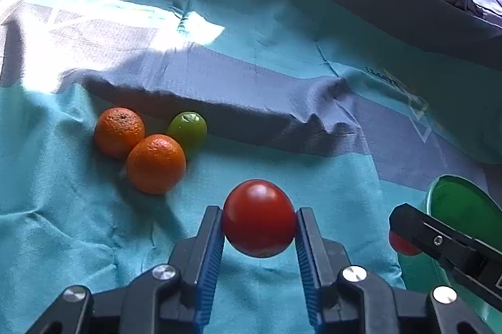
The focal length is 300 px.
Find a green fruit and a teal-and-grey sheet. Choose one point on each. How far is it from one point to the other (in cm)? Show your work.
Green fruit: pixel (187, 129), depth ≈ 24.5 cm
Teal-and-grey sheet: pixel (15, 237), depth ≈ 12.7 cm
Offset across the image ≈ 10.7 cm
Depth offset = 24.5 - 12.7 = 11.8 cm
Distance = sqrt(offset across the image^2 + depth offset^2) = sqrt(10.7^2 + 11.8^2) = 15.9 cm
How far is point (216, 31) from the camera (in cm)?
41.9
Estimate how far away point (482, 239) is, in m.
0.295
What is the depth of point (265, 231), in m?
0.108
